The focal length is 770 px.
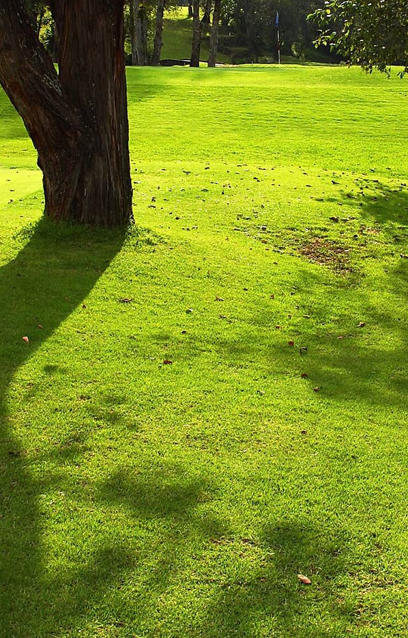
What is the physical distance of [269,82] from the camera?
31.7 m

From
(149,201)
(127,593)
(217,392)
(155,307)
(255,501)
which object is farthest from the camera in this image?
(149,201)

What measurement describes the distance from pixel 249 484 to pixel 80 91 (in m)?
6.25

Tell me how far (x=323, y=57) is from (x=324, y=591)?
7455 centimetres

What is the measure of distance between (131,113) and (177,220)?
13.9 meters

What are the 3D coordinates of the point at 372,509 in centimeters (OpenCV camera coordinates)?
(112, 126, 516)

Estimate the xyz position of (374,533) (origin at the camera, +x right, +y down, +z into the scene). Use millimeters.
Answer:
(1073, 1349, 4899)

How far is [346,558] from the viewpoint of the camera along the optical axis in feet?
15.3

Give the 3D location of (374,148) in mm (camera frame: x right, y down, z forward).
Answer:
(4810, -4809, 21365)

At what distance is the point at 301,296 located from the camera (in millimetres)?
9484

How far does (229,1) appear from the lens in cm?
1135

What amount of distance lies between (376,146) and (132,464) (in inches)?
708

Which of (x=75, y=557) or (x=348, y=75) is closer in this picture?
(x=75, y=557)

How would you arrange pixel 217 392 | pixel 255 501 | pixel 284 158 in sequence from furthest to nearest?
pixel 284 158 → pixel 217 392 → pixel 255 501

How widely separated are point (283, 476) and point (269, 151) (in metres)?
15.7

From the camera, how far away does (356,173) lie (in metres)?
18.2

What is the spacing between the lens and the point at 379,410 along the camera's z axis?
21.8 ft

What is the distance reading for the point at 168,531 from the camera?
4795 millimetres

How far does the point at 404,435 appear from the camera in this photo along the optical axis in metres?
6.23

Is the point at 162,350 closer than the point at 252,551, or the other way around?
the point at 252,551

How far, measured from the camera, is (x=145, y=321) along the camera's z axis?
8.22m

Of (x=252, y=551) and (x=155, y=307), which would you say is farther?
(x=155, y=307)

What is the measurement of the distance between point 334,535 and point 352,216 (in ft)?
30.5
